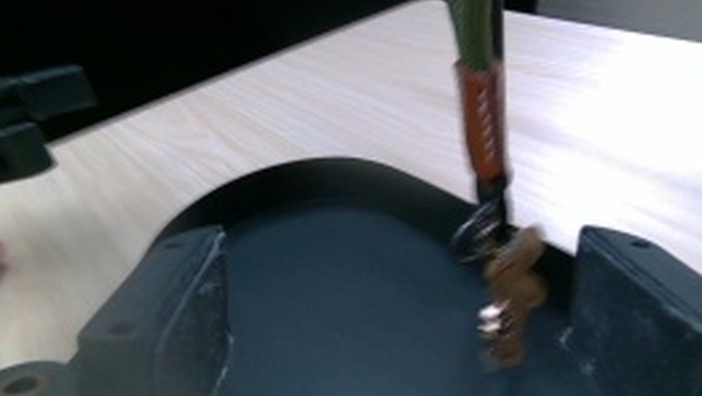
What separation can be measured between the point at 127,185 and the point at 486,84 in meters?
0.33

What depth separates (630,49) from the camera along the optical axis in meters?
0.48

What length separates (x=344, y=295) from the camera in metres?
0.29

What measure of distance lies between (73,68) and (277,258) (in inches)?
6.24

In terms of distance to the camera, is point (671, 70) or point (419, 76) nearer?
point (671, 70)

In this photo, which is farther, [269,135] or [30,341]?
[269,135]

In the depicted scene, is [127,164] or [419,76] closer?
[127,164]

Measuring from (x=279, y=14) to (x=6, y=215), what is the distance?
548mm

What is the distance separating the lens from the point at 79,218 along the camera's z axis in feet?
1.30

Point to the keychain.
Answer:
(483, 129)

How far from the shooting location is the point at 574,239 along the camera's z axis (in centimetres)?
29.8

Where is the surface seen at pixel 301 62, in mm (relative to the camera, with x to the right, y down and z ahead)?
(-48, -132, 578)

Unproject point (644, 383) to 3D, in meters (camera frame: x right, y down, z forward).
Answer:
(0.041, 0.026, 0.079)

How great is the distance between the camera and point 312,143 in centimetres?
43.4

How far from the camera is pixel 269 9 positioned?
2.792ft

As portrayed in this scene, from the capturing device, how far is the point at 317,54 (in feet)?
1.94

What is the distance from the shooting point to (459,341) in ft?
0.82

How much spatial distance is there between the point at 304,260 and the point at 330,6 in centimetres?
67.3
